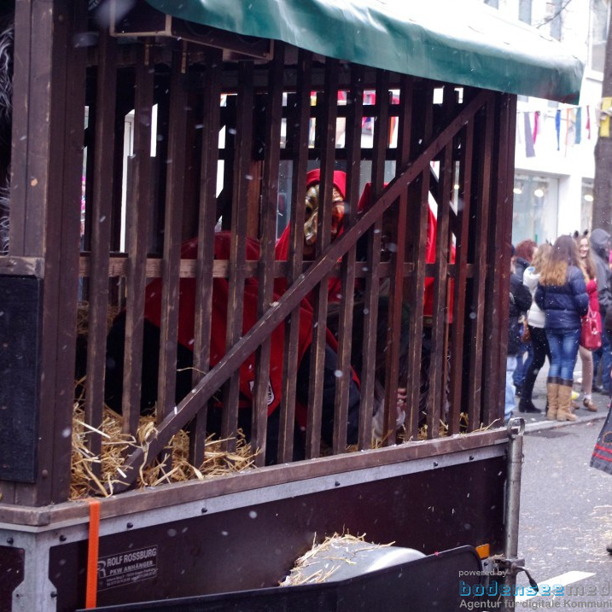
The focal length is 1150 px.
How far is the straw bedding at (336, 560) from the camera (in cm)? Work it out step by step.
Opposite edges: (280, 582), (407, 556)
Real span ≈ 37.9 cm
Span in pixels = √((407 − 280)² + (582 − 556)²) = 130 px
Distance from the camera = focal length × real span / span in pixels = 1150 × 37.9 / 130 = 335.3 cm
